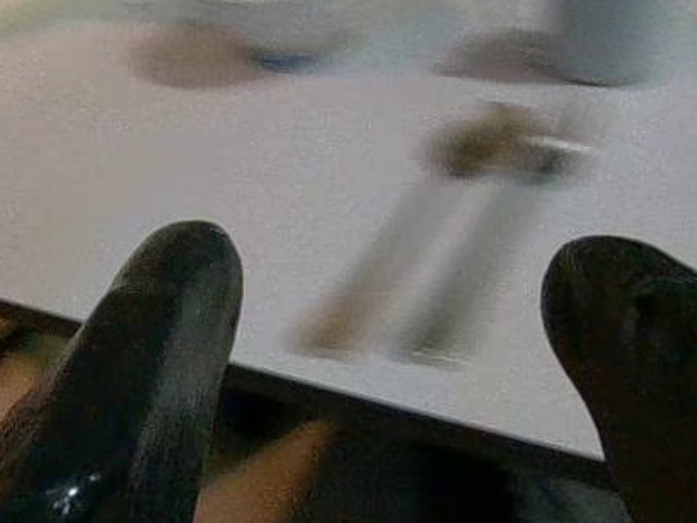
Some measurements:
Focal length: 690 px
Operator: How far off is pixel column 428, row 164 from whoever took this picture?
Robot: 341 millimeters
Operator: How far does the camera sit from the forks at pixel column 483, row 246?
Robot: 289 millimeters
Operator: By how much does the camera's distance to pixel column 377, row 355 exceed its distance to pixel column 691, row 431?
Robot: 184 millimeters
